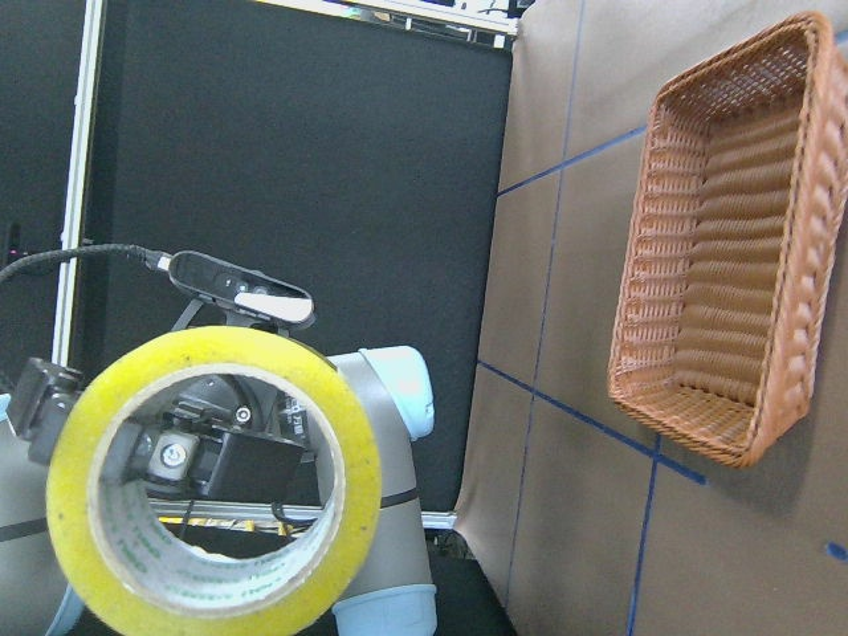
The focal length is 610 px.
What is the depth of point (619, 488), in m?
0.77
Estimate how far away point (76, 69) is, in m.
1.24
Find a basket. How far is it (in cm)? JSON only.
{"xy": [714, 240], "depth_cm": 61.8}
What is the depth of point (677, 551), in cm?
63.8
